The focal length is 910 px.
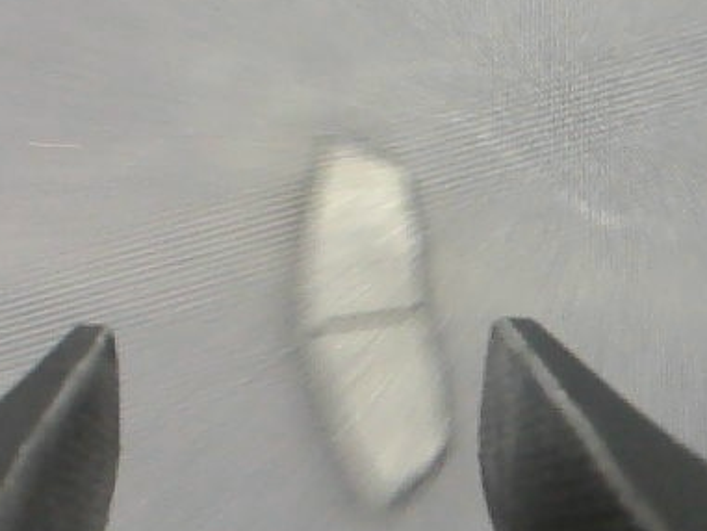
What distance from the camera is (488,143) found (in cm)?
30.0

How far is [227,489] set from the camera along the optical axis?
0.286 m

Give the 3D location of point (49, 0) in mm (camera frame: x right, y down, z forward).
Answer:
(-105, -91, 304)

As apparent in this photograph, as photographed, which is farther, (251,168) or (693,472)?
(251,168)

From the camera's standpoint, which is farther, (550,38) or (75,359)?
(550,38)

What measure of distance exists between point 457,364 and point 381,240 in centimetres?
4.5

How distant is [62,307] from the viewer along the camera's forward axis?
0.956 ft

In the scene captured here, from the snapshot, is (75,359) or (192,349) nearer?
(75,359)

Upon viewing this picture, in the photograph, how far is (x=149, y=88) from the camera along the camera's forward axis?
30.0 centimetres

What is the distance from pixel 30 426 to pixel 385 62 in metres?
0.229

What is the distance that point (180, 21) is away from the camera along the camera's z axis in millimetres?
304

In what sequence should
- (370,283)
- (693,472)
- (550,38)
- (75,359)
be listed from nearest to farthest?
1. (693,472)
2. (75,359)
3. (370,283)
4. (550,38)

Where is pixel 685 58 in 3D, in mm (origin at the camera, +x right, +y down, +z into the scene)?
(110, -69, 304)

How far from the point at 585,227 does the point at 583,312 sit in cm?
2.7

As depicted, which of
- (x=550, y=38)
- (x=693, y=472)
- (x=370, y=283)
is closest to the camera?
(x=693, y=472)

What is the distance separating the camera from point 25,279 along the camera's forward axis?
292 mm

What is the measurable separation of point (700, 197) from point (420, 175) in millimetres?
89

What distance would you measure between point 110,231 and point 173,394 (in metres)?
0.056

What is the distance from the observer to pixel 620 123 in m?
0.301

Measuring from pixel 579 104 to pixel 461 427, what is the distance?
111 millimetres

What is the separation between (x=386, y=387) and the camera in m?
0.279

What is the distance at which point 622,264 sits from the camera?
29.6 cm

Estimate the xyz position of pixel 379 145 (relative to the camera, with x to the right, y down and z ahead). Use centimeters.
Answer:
(0.9, -3.9, 30.0)
